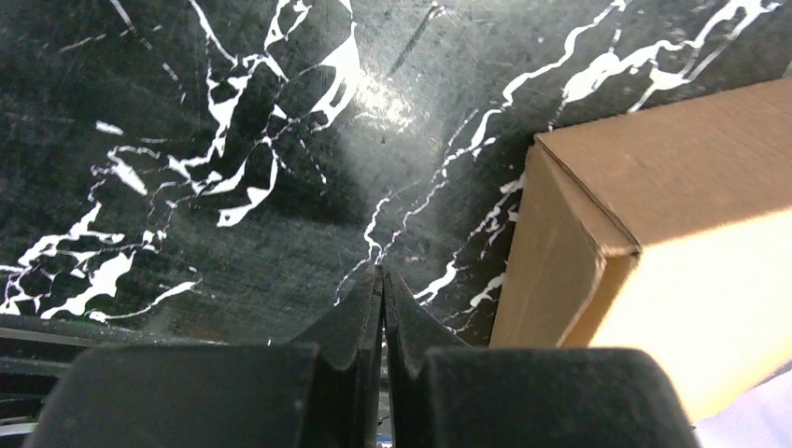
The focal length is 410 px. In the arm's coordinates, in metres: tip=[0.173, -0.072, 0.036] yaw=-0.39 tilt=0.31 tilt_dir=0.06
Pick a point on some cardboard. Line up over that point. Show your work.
Cardboard: at (650, 270)
Going straight down, the gripper lands at: (367, 234)
Error right in the image ~ 0.070 m
Error up in the image ~ 0.027 m (measured in the arm's xy plane; from this camera angle, the point appears below the landing spot)
Image right, in the arm's axes = (cos(yaw), sin(yaw)) = (cos(-0.39), sin(-0.39)) = (0.925, -0.380)
Image up, in the arm's axes = (-sin(yaw), cos(yaw)) = (0.380, 0.925)
Move = error right * image right + error up * image up = 0.070 * (0.925, -0.380) + 0.027 * (0.380, 0.925) = (0.075, -0.002) m
New position = tip + move = (0.173, -0.072) + (0.075, -0.002) = (0.248, -0.074) m
Length of the move = sqrt(0.075**2 + (-0.002)**2) = 0.075 m
Lined up already (within 0.02 m)? 0.075 >= 0.02, so no
